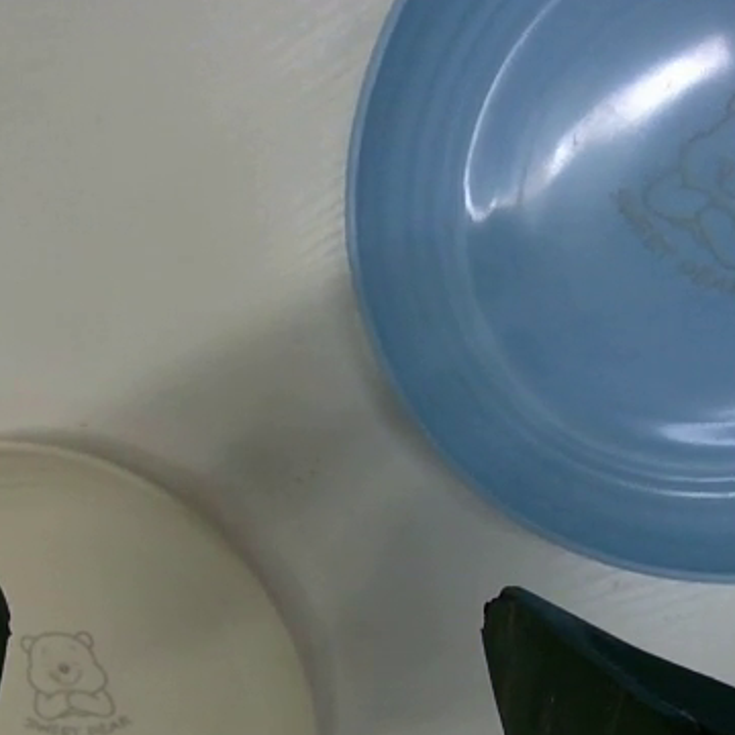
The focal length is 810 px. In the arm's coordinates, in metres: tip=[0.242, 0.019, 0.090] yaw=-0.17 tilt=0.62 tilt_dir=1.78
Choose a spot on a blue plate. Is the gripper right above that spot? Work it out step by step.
Blue plate: at (621, 190)
Where the gripper would land: (338, 456)
Error right in the image ≈ 0.074 m
Error up in the image ≈ 0.078 m
Image right, in the arm's axes = (cos(yaw), sin(yaw)) = (cos(-0.17), sin(-0.17)) = (0.986, -0.169)
Image up, in the arm's axes = (-sin(yaw), cos(yaw)) = (0.169, 0.986)
Move = error right × image right + error up × image up = 0.074 × (0.986, -0.169) + 0.078 × (0.169, 0.986) = (0.086, 0.064) m
Target = tip + move = (0.242, 0.019) + (0.086, 0.064) = (0.328, 0.083) m
Length of the move = √(0.086² + 0.064²) = 0.107 m
Lined up (within 0.02 m)? 0.107 ≥ 0.02, so no
